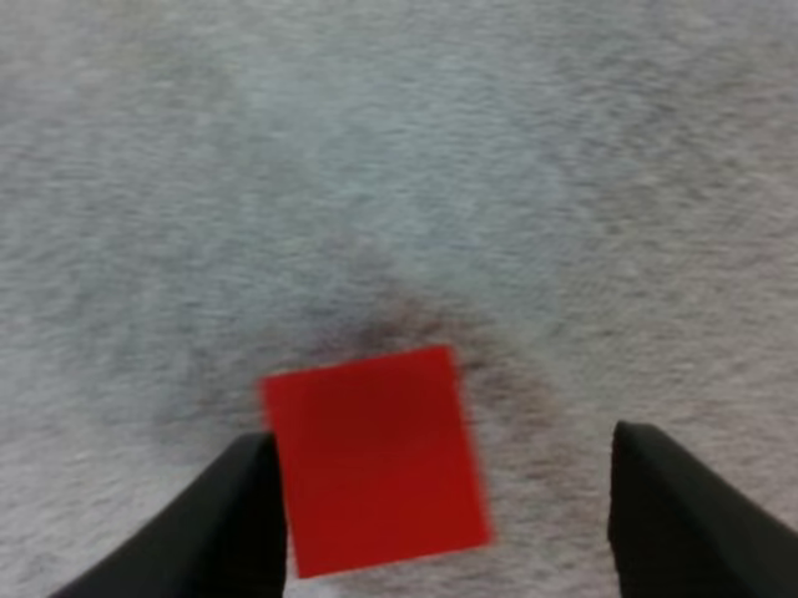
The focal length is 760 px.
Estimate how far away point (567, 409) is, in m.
0.17
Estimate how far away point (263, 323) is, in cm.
17.0
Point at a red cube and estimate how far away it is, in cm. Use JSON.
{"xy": [375, 462], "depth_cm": 13.1}
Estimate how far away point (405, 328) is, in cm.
17.1
